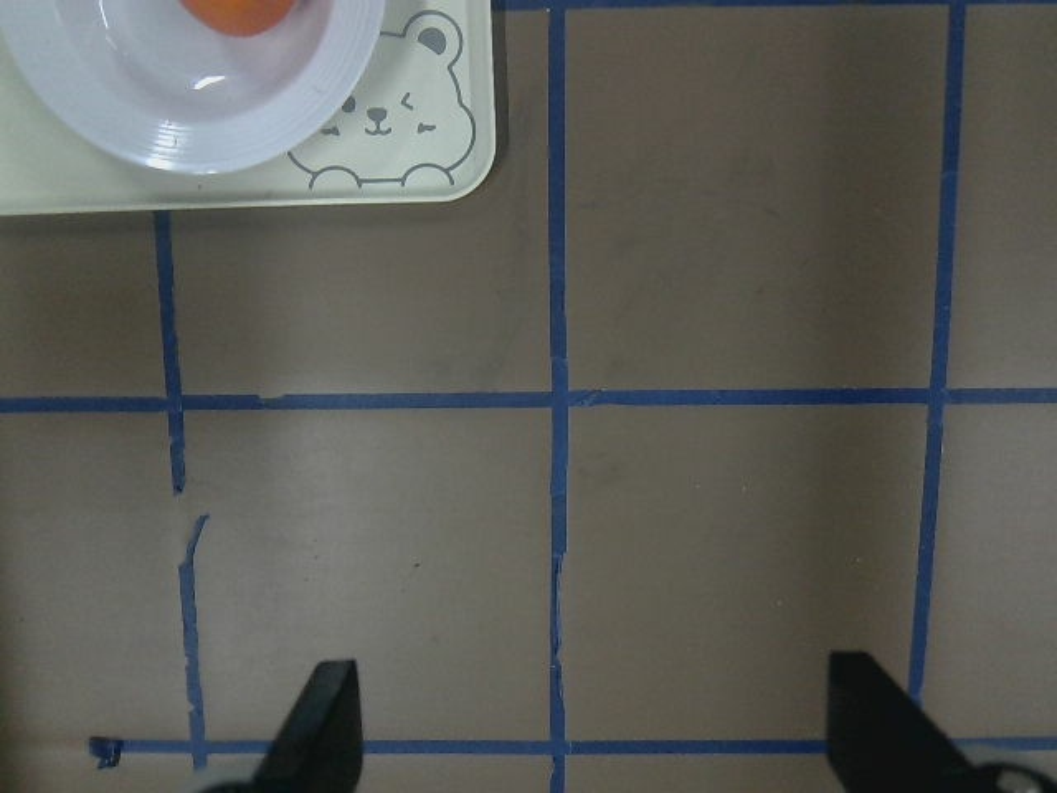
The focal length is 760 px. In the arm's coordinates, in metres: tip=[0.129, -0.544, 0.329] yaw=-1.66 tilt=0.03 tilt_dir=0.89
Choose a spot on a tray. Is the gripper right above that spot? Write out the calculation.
Tray: at (413, 139)
Spot straight below the gripper: (564, 447)
Error right in the image ≈ -0.087 m
Error up in the image ≈ 0.190 m
Image right, in the arm's axes = (cos(yaw), sin(yaw)) = (cos(-1.66), sin(-1.66)) = (-0.089, -0.996)
Image up, in the arm's axes = (-sin(yaw), cos(yaw)) = (0.996, -0.089)
Move = error right × image right + error up × image up = -0.087 × (-0.089, -0.996) + 0.190 × (0.996, -0.089) = (0.197, 0.070) m
Target = tip + move = (0.129, -0.544) + (0.197, 0.070) = (0.326, -0.474) m
Distance to move = √(0.197² + 0.070²) = 0.209 m
Lined up (within 0.02 m)? 0.209 ≥ 0.02, so no
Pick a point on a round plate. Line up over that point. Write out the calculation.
Round plate: at (174, 94)
Spot straight below the gripper: (564, 447)
Error right in the image ≈ -0.229 m
Error up in the image ≈ 0.218 m
Image right, in the arm's axes = (cos(yaw), sin(yaw)) = (cos(-1.66), sin(-1.66)) = (-0.089, -0.996)
Image up, in the arm's axes = (-sin(yaw), cos(yaw)) = (0.996, -0.089)
Move = error right × image right + error up × image up = -0.229 × (-0.089, -0.996) + 0.218 × (0.996, -0.089) = (0.238, 0.209) m
Target = tip + move = (0.129, -0.544) + (0.238, 0.209) = (0.367, -0.335) m
Distance to move = √(0.238² + 0.209²) = 0.317 m
Lined up already (within 0.02 m)? 0.317 ≥ 0.02, so no
